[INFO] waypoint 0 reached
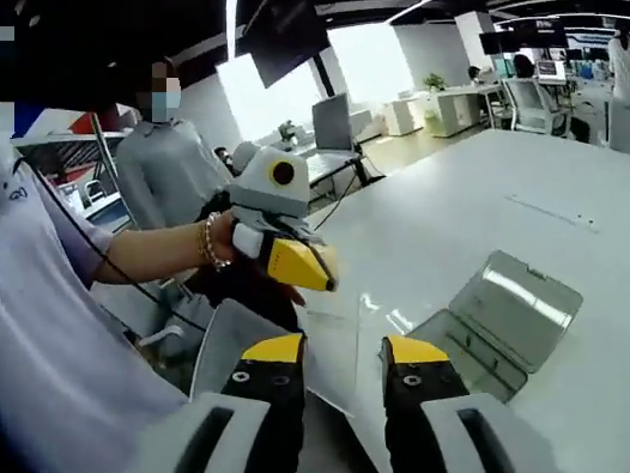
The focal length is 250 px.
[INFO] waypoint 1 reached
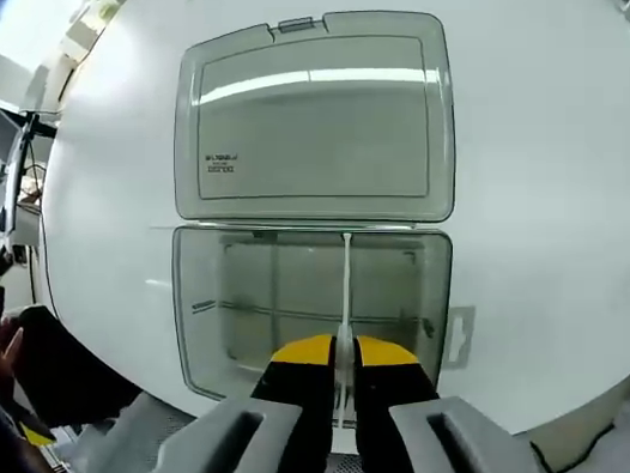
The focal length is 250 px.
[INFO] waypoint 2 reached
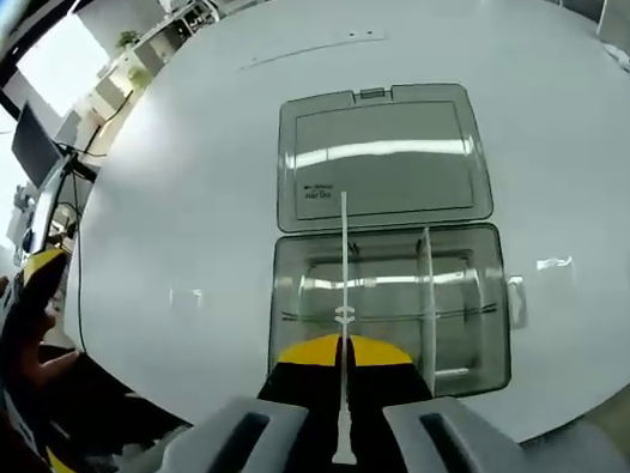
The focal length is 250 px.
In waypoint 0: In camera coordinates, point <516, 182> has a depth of 53.8 cm.
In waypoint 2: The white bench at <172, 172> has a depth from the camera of 33.7 cm.
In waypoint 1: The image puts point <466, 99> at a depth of 15.0 cm.
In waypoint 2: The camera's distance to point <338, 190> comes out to 19.2 cm.
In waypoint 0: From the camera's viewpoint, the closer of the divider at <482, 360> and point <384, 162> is the divider at <482, 360>.
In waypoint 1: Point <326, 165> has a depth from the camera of 13.2 cm.
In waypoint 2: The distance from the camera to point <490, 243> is 14.8 cm.
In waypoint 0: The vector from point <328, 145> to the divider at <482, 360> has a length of 98.1 cm.
